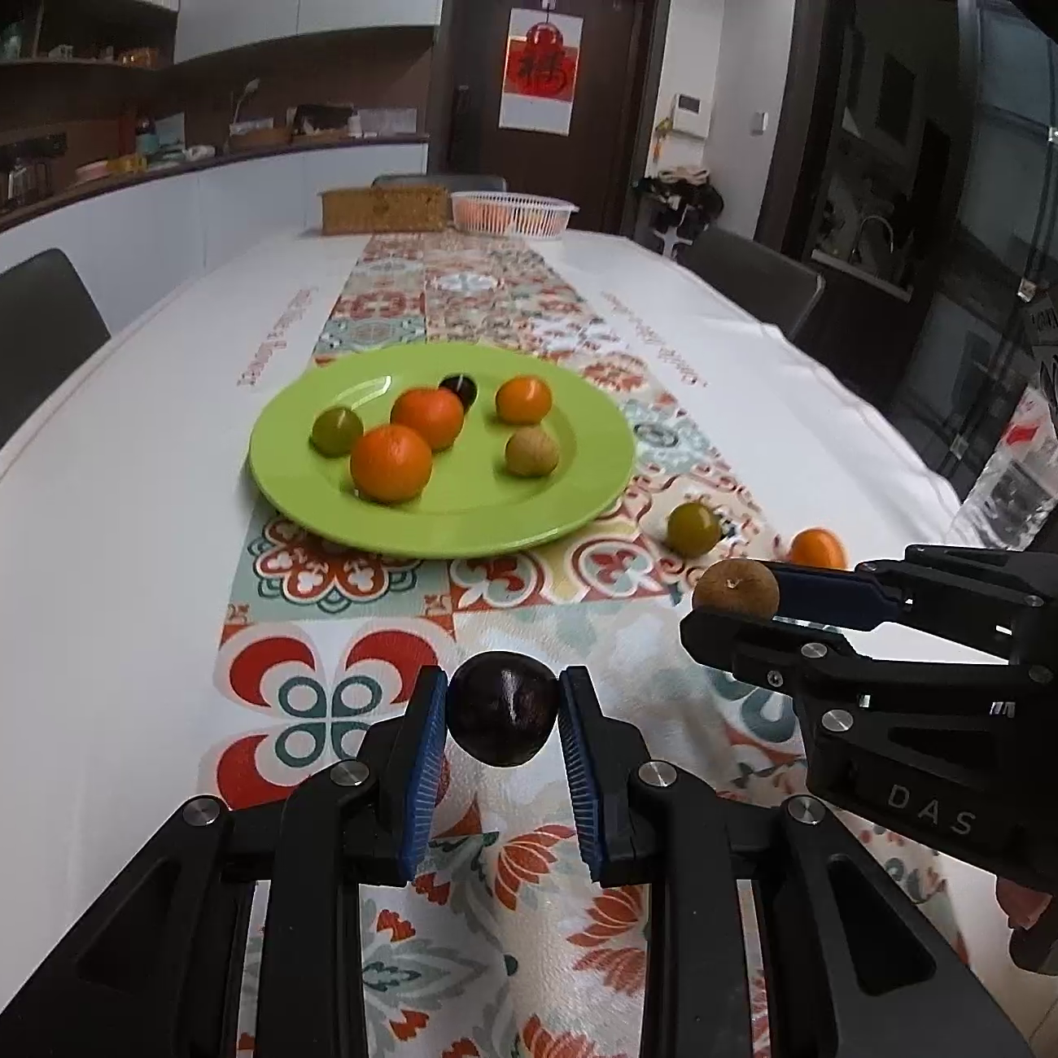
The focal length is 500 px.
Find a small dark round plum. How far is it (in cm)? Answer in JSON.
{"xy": [500, 706], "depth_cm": 10.8}
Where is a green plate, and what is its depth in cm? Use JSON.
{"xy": [474, 509], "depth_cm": 24.4}
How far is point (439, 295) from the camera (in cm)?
51.5
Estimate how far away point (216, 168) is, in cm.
122.8
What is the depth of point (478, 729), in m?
0.11
